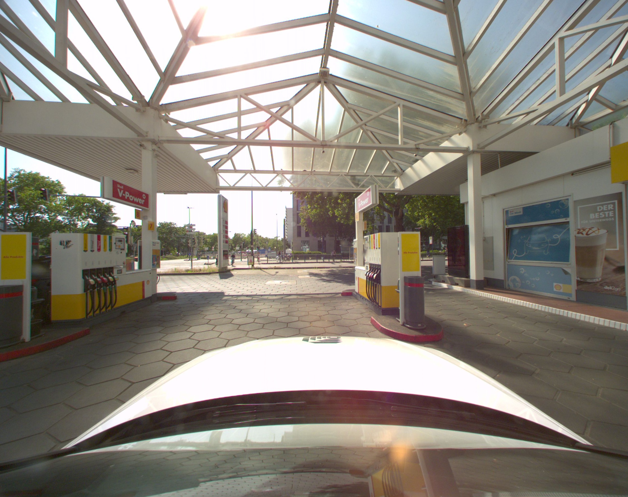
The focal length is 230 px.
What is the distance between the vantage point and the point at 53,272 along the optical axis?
4533mm

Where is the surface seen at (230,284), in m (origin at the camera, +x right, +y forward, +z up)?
(-4.16, 11.14, -1.74)

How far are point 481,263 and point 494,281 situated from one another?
0.79 meters

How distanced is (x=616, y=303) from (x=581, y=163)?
3.39m

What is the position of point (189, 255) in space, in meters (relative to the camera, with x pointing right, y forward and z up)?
(-30.30, 55.22, -1.84)

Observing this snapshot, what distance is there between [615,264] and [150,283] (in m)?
11.9

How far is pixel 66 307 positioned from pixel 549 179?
12.2 m

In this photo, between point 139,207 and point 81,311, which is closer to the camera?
point 81,311

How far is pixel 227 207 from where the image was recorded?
19999mm

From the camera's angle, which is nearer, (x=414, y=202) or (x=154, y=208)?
(x=154, y=208)

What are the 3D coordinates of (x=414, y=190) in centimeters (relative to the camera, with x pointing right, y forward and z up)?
(562, 1375, 325)

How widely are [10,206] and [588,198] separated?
73605 millimetres

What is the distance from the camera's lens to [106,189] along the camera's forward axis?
5606mm

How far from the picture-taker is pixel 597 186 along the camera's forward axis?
5703 millimetres

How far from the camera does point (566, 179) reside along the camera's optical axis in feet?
20.8

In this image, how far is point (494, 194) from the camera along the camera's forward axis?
338 inches

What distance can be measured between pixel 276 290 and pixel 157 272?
13.3 feet

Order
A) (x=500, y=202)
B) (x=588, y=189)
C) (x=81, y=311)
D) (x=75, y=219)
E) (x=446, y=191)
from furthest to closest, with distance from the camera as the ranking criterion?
(x=75, y=219) > (x=446, y=191) > (x=500, y=202) > (x=588, y=189) > (x=81, y=311)

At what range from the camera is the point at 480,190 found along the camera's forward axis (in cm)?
833

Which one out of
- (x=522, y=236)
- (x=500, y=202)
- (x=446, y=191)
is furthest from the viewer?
(x=446, y=191)

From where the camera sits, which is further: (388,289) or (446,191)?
(446,191)

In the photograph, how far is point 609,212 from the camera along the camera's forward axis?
5516 mm

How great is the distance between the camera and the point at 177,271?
53.9 ft
